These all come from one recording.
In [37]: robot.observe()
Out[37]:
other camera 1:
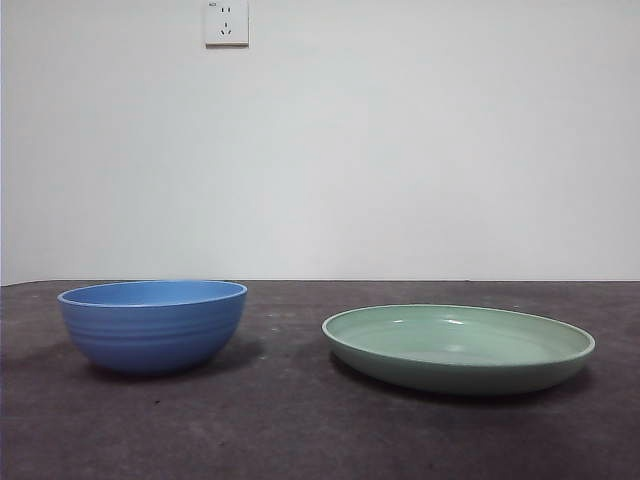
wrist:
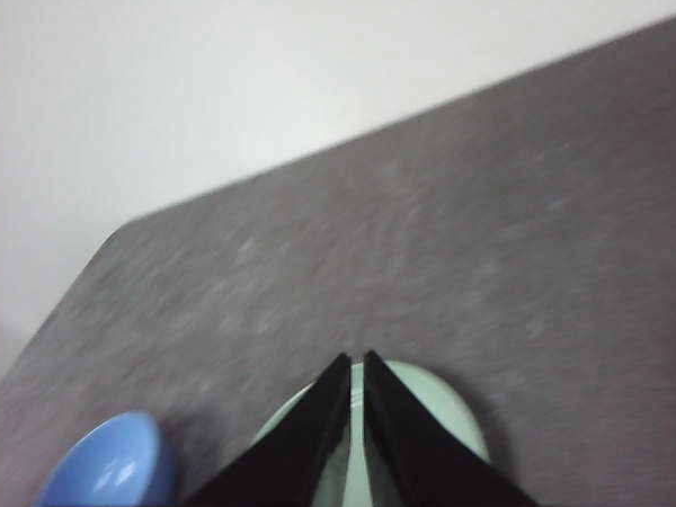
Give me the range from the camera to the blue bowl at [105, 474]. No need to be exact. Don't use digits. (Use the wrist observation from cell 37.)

Forty-nine centimetres

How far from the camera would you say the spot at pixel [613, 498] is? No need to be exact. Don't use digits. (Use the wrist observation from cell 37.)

Twenty-eight centimetres

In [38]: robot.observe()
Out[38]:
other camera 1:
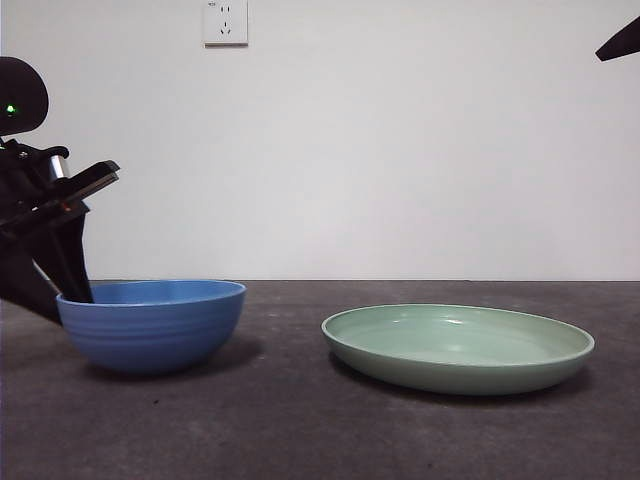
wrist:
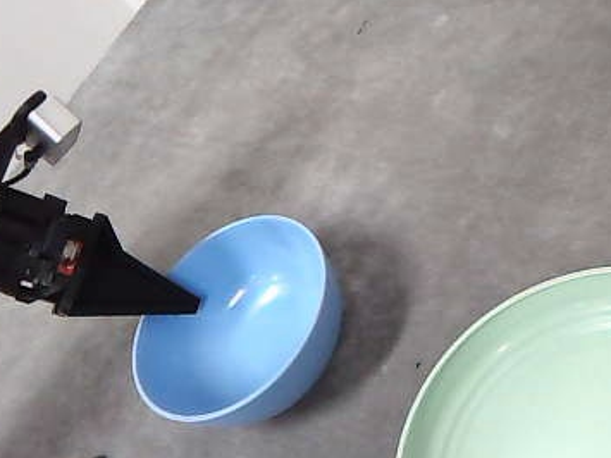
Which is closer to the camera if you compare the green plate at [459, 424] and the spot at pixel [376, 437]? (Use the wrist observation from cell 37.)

The spot at pixel [376, 437]

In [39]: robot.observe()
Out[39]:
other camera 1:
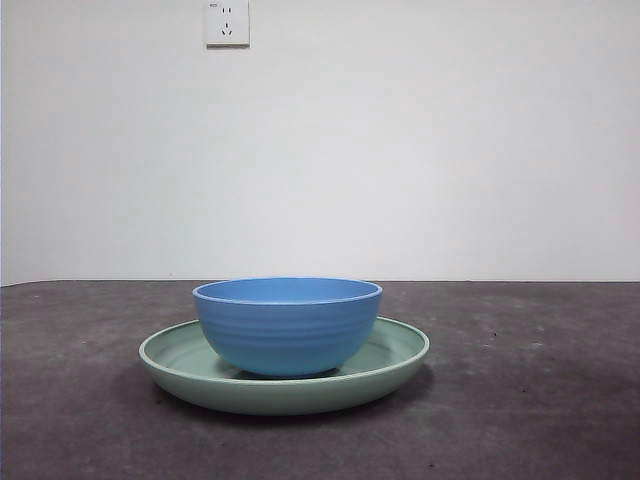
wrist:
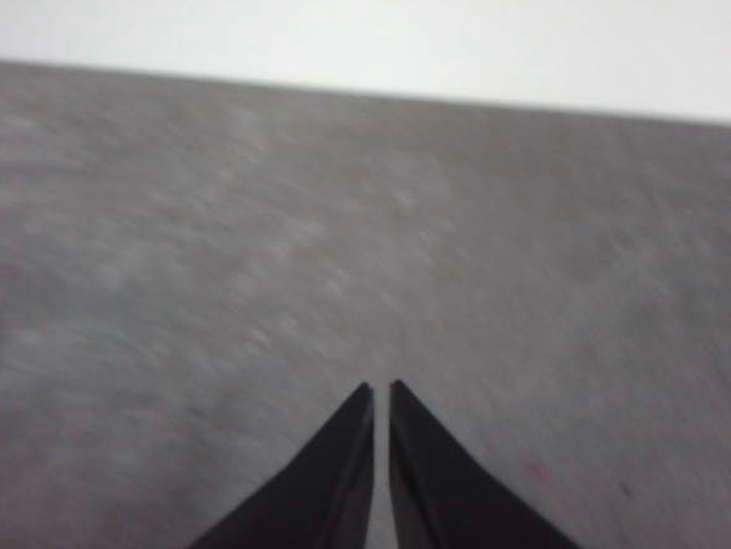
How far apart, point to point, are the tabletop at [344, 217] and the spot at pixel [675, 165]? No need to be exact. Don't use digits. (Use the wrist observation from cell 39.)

Thirty-three centimetres

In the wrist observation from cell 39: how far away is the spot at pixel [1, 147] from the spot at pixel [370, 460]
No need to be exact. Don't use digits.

Fifty-five centimetres

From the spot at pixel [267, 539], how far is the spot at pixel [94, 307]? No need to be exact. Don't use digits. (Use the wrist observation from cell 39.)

Thirty-one centimetres

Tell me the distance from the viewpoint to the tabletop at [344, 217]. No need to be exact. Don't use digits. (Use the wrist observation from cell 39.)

Forty-four centimetres

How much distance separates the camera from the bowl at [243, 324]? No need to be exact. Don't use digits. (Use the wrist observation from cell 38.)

Fifty-one centimetres

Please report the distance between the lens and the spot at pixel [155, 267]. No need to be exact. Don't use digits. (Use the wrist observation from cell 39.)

Thirty-seven centimetres

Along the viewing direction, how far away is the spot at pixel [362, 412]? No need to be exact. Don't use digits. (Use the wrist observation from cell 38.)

Forty-three centimetres

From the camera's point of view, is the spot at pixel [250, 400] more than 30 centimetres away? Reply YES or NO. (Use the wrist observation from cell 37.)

YES

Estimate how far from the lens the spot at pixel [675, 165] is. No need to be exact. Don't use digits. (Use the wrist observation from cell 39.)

Fifty-three centimetres

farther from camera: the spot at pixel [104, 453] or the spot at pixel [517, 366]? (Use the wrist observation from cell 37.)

The spot at pixel [104, 453]

